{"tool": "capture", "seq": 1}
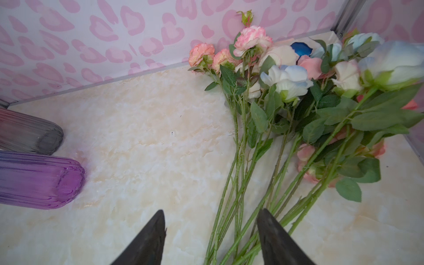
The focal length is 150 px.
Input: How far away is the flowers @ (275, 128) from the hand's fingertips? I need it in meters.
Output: 0.244m
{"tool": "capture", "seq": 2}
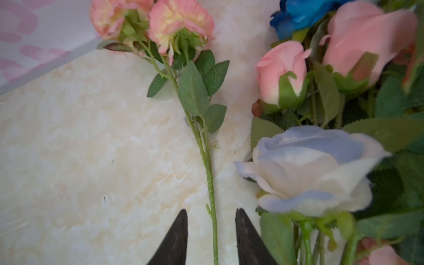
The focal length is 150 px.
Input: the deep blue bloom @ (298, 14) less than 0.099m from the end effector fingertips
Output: no
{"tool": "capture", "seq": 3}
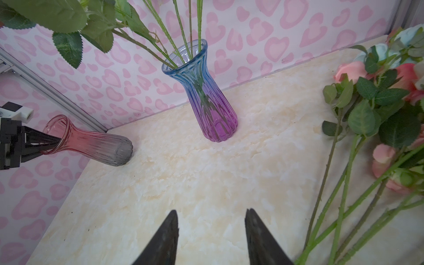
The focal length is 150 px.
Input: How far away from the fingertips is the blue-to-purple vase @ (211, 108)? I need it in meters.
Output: 0.269m
